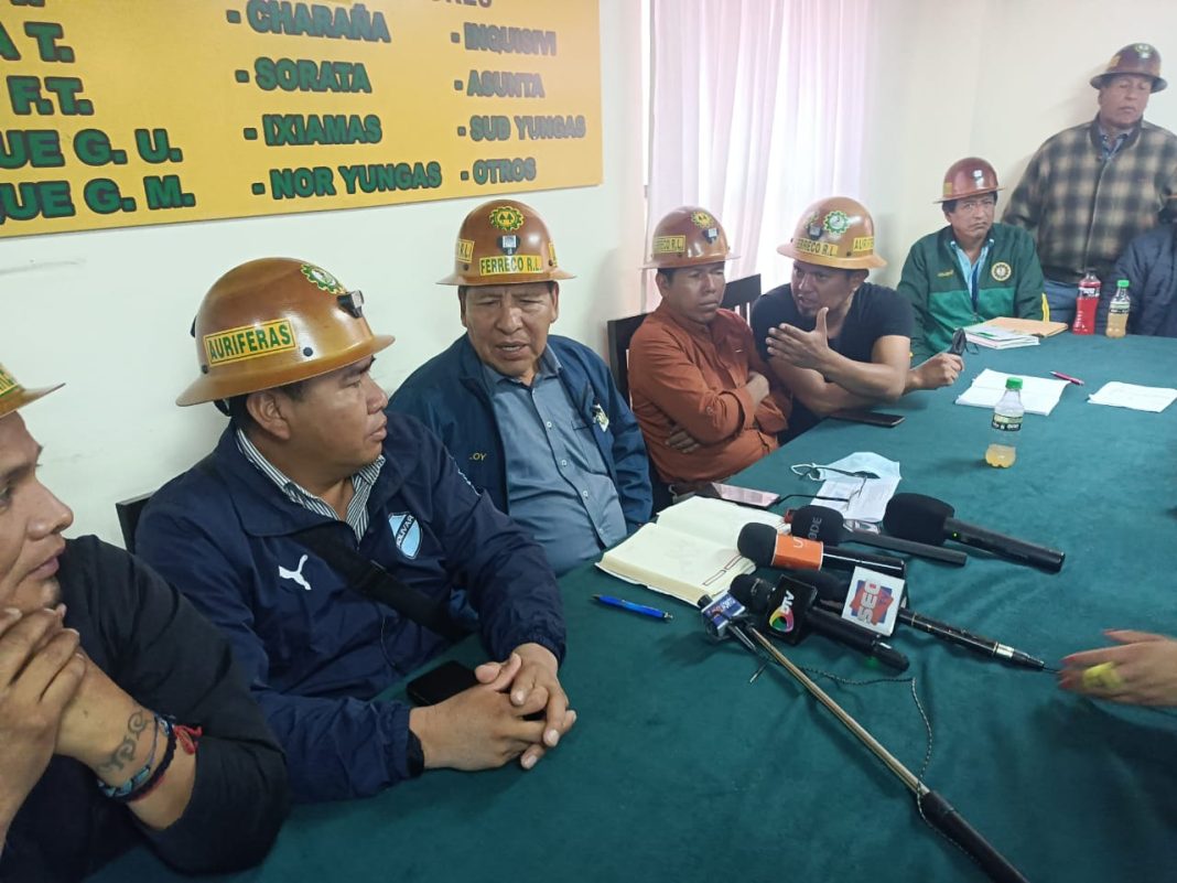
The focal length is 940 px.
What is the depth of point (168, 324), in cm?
157.6
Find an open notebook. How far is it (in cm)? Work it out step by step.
Position in the image: (689, 549)
Edge pixels: (606, 572), (783, 520)
Size in pixels = √((783 − 606)² + (572 − 520)²) = 184 px
Real size ≈ 27.2 cm
Depth = focal length × real size ÷ size in pixels = 940 × 27.2 ÷ 184 = 139.0 cm
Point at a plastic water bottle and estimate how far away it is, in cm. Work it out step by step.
Position in the image: (1006, 426)
Edge pixels: (999, 465), (1016, 377)
Size in pixels = √((1016 − 999)² + (465 − 377)²) = 90 px
Real size ≈ 18.2 cm
Depth = focal length × real size ÷ size in pixels = 940 × 18.2 ÷ 90 = 190.1 cm
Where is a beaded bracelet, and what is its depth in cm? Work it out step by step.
Position in the image: (141, 773)
Edge pixels: (114, 799), (169, 723)
Size in pixels = √((169 − 114)² + (799 − 723)²) = 94 px
Real size ≈ 8.9 cm
Depth = focal length × real size ÷ size in pixels = 940 × 8.9 ÷ 94 = 89.0 cm
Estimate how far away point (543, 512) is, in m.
1.76
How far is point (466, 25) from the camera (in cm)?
196.2
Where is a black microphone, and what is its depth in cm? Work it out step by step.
Position in the image: (919, 622)
Edge pixels: (792, 574), (1044, 667)
Size in pixels = √((1044 − 792)² + (667 − 574)²) = 269 px
Real size ≈ 34.0 cm
Depth = focal length × real size ÷ size in pixels = 940 × 34.0 ÷ 269 = 118.8 cm
